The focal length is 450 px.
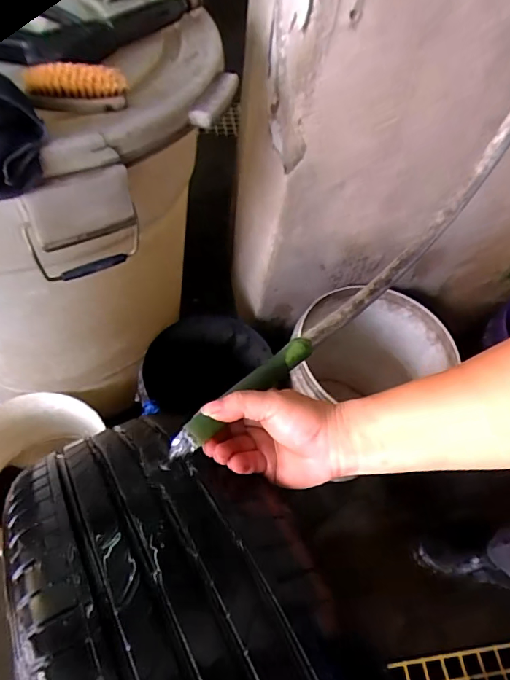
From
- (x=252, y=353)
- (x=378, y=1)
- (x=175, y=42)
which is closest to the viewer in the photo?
(x=378, y=1)

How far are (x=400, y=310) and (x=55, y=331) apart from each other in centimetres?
65.1

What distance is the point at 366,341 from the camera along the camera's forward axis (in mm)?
1071

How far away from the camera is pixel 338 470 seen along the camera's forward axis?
37.3cm

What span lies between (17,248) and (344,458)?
1.478 feet

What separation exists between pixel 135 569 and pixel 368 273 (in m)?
0.72

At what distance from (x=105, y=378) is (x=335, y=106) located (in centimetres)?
61.6

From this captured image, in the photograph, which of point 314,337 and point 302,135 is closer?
point 314,337

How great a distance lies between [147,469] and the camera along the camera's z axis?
39.2 centimetres

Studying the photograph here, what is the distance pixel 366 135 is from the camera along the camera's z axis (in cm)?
64.1

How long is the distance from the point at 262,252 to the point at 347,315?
15.56 inches

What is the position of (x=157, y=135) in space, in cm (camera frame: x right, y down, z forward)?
(-10.7, -22.5, 49.1)

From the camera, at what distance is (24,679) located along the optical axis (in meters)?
0.28

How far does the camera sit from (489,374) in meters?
0.35

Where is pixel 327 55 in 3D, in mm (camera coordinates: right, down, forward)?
(89, -348, 545)

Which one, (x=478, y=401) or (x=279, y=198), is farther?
(x=279, y=198)

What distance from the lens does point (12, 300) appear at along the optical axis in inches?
24.27

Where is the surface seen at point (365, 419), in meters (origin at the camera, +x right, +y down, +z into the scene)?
(0.091, 0.065, 0.367)

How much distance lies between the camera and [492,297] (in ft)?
3.34

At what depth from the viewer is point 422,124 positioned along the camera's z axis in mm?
642

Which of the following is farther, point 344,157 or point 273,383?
point 344,157

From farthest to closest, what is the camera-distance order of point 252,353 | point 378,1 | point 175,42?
point 252,353
point 175,42
point 378,1

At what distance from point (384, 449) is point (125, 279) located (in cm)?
47.4
